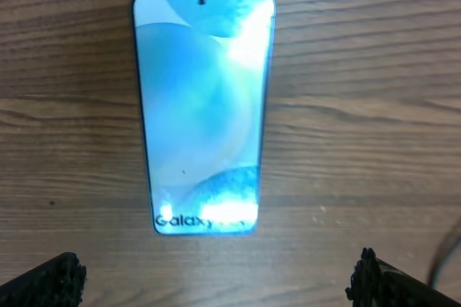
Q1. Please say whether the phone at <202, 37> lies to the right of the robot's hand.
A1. no

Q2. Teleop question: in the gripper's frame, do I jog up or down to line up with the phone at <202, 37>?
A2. up

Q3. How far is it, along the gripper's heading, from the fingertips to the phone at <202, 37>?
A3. about 105 millimetres

